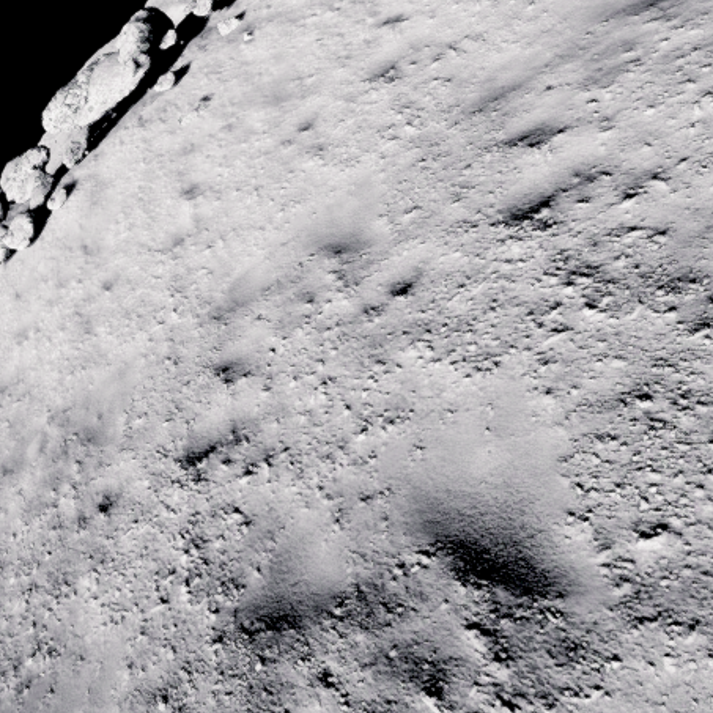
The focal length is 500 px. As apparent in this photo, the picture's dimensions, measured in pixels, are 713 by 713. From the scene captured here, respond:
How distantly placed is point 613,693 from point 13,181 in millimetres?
15054

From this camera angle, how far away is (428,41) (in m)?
7.21

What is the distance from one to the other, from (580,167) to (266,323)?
3.73 meters

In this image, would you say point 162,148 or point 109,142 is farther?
point 109,142

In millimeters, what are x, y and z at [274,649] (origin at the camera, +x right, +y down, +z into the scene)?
(-568, 2091, 3544)

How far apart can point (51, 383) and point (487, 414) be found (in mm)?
7445

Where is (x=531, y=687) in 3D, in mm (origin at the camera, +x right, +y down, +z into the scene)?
(907, 1710, 2427)

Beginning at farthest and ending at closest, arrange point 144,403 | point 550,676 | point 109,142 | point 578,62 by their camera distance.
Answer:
point 109,142 → point 144,403 → point 578,62 → point 550,676

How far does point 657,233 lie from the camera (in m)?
3.60

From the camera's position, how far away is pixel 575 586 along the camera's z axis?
258cm

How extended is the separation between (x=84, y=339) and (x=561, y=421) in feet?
25.3

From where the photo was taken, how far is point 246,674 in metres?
3.56

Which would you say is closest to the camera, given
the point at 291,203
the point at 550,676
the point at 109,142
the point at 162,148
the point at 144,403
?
the point at 550,676

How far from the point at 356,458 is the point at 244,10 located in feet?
36.1

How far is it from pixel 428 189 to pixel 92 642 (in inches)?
222

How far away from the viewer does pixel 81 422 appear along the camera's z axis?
734 centimetres

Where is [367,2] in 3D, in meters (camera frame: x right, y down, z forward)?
(0.24, -5.74, 8.58)

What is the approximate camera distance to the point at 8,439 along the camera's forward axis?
26.8ft

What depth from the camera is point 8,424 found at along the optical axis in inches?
333

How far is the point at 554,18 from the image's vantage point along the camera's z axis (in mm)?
6068

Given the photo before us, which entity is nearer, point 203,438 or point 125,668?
point 125,668

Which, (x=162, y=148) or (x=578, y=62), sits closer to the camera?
(x=578, y=62)

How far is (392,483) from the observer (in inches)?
150
